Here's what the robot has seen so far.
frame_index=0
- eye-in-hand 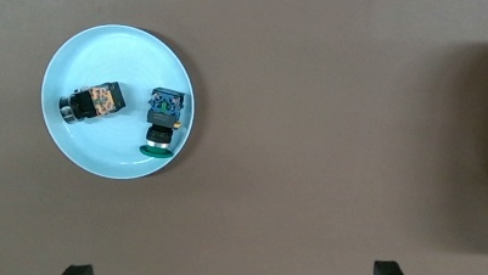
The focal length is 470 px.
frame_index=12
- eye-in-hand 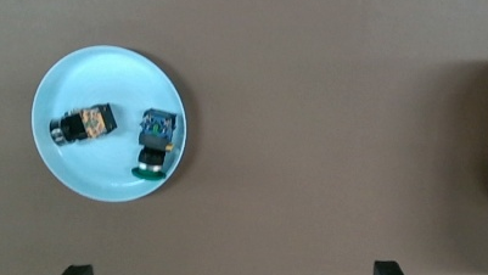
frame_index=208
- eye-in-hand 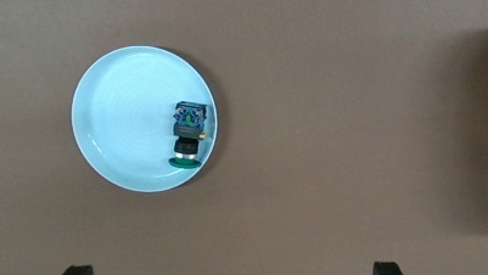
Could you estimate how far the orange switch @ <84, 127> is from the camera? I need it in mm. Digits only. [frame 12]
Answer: 536
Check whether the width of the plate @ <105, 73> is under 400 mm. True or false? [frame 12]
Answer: true
